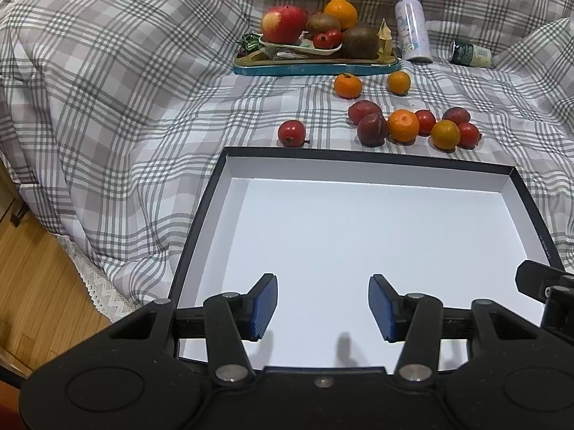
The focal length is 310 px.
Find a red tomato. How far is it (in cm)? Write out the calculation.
Position in the image: (293, 131)
Edge pixels: (277, 133), (305, 133)
Apparent span = 305 − 277 = 28 px
True span ≈ 3.4 cm
Depth = focal length × true span / apparent span = 310 × 3.4 / 28 = 37.6 cm
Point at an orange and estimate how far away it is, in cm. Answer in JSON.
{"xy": [402, 124], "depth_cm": 37.3}
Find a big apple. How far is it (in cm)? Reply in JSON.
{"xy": [284, 23], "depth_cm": 45.4}
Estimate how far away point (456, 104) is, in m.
0.47
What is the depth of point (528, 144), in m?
0.41
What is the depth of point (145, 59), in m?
0.39
